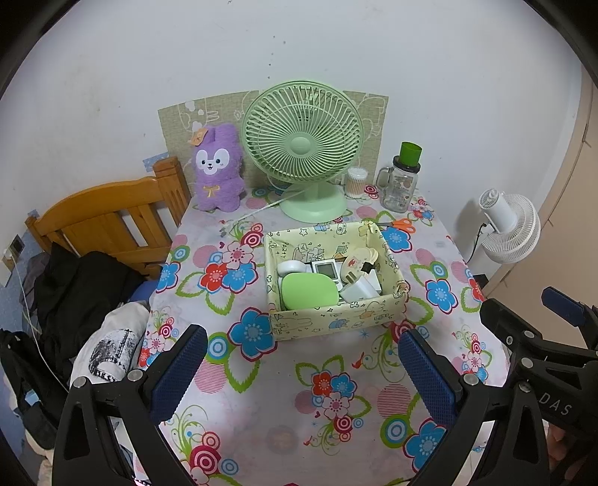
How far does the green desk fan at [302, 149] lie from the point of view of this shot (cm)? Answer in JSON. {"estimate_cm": 35.4}
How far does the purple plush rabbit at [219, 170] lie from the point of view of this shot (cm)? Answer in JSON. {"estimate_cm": 49.2}
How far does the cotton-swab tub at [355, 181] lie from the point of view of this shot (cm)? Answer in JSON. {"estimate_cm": 56.6}
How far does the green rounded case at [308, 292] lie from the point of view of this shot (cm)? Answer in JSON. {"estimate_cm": 35.5}
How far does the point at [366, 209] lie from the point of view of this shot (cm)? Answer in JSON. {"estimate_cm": 57.4}
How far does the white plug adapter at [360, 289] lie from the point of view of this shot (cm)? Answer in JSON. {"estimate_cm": 34.0}
